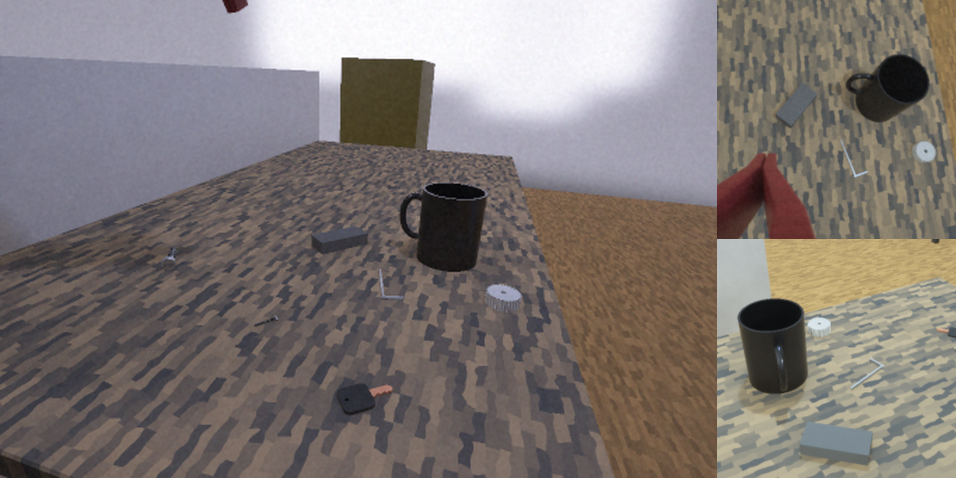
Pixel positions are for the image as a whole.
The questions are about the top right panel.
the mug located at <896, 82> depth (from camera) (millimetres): 541
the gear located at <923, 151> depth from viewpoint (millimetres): 528
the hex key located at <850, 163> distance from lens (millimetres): 494
